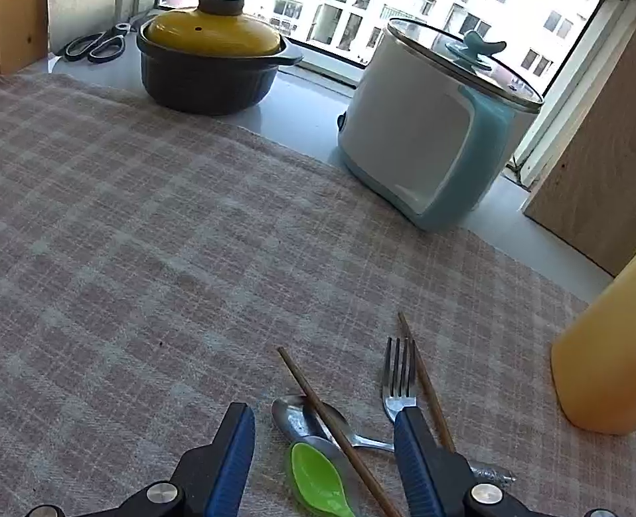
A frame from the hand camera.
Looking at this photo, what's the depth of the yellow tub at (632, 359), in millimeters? 219 millimeters
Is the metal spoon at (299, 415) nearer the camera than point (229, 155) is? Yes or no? yes
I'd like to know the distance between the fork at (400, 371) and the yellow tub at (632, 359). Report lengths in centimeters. 17.2 centimeters
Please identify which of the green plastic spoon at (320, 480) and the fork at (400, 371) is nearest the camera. the green plastic spoon
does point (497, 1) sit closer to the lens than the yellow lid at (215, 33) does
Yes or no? no
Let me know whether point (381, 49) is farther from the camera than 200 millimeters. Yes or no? yes
